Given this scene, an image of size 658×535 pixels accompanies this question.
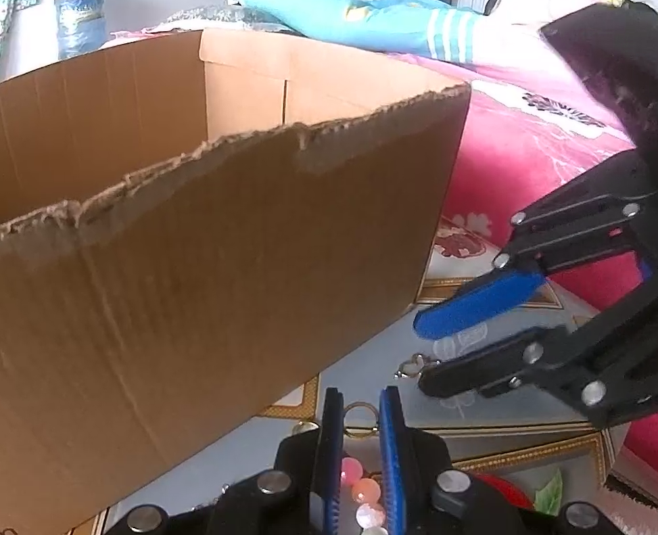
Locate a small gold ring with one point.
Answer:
(360, 414)

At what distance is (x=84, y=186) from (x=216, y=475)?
0.742 feet

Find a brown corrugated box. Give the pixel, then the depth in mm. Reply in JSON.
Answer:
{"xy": [98, 281], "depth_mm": 78}

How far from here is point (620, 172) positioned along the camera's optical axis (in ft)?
0.506

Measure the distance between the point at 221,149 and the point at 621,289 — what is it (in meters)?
0.304

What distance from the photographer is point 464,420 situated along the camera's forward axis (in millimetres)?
158

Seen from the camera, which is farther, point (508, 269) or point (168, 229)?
point (508, 269)

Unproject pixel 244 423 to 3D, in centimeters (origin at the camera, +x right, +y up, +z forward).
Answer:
(-3.4, -6.0, 15.2)

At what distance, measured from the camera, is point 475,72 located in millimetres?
613

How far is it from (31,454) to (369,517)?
0.347 feet

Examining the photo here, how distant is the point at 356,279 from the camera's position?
0.152 m

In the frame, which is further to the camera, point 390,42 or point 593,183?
point 390,42

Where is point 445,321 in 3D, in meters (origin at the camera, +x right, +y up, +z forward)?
(0.052, -0.024, 0.178)

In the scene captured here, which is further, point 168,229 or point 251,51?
point 251,51

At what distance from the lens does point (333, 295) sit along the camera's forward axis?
146 mm

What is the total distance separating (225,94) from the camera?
268 millimetres

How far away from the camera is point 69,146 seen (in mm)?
236

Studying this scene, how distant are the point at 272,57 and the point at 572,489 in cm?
26.2

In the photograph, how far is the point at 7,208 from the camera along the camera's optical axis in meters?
0.219
